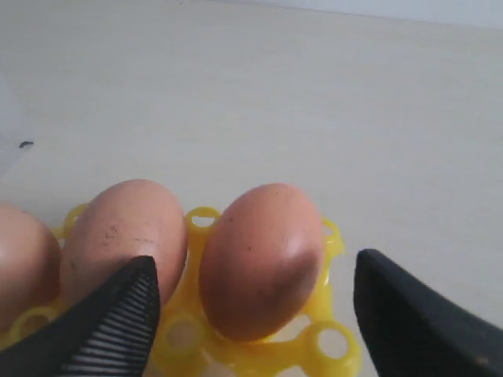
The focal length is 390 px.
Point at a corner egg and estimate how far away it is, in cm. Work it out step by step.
Position in the image: (263, 252)
Edge pixels: (237, 340), (287, 185)
Apparent size = √((287 − 237)² + (340 − 185)²) = 163 px
Actual size ≈ 5.4 cm
Depth = focal length × actual size ÷ apparent size = 390 × 5.4 ÷ 163 = 12.9 cm
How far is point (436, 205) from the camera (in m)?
0.222
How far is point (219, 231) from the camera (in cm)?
13.3
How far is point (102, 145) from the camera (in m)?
0.254
